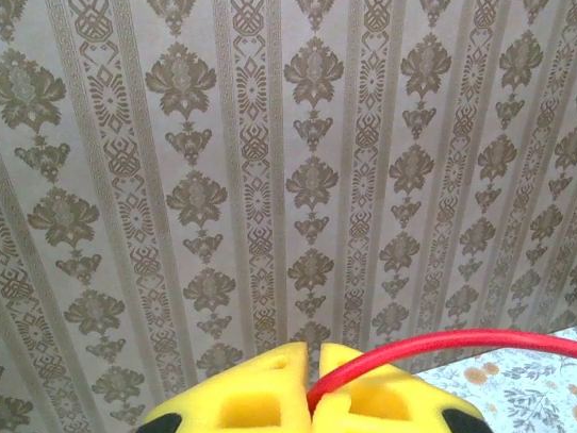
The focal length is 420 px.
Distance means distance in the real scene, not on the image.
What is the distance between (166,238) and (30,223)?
0.141 meters

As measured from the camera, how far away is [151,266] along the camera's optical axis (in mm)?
513

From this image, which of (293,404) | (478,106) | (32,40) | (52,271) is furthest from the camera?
(478,106)

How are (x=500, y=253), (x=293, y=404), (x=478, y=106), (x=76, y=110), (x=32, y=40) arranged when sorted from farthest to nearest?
(x=500, y=253), (x=478, y=106), (x=76, y=110), (x=32, y=40), (x=293, y=404)

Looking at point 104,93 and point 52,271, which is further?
point 52,271

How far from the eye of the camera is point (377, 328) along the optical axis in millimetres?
690

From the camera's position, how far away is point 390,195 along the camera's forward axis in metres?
0.565

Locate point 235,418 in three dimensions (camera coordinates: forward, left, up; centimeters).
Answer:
(7.4, 0.9, -3.6)

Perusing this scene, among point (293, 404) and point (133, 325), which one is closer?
point (293, 404)

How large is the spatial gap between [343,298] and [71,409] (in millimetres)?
414

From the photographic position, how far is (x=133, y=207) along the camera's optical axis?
18.52 inches

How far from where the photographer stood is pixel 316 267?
23.22 inches

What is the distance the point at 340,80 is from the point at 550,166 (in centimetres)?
39.2

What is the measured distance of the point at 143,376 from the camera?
1.947 ft

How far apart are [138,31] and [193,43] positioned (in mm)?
50

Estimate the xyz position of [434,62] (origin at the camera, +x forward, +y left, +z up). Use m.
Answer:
(0.487, -0.175, 0.185)

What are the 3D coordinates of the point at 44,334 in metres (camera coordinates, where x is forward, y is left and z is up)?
(0.516, 0.299, -0.145)

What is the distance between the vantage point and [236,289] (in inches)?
22.38

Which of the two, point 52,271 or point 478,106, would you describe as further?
point 478,106

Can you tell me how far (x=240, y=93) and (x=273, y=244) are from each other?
201mm

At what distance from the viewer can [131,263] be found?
50.3cm

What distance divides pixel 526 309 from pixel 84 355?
771 mm

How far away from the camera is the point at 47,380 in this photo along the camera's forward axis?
550mm
